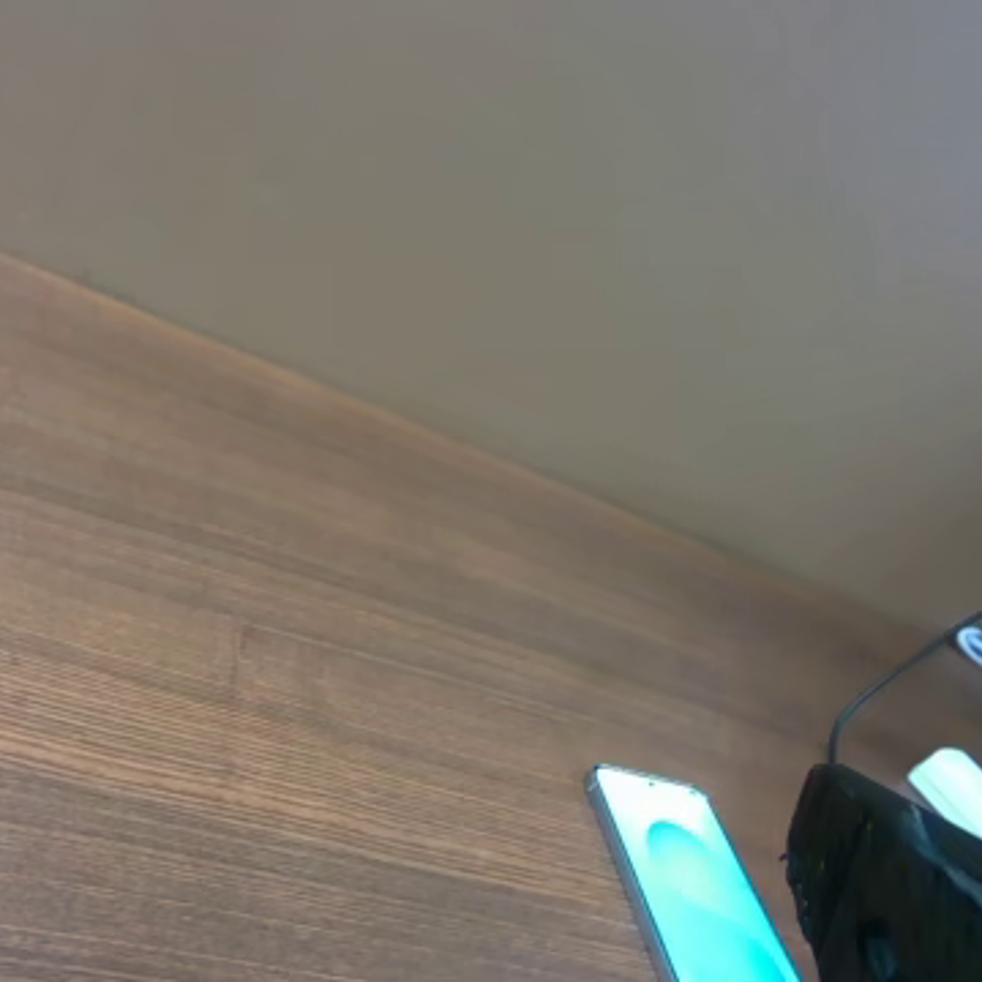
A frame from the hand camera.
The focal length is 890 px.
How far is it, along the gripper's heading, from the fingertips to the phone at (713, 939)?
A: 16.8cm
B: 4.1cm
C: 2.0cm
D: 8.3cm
A
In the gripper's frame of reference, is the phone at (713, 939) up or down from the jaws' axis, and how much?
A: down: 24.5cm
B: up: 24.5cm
A
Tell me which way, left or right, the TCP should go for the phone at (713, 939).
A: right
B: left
A
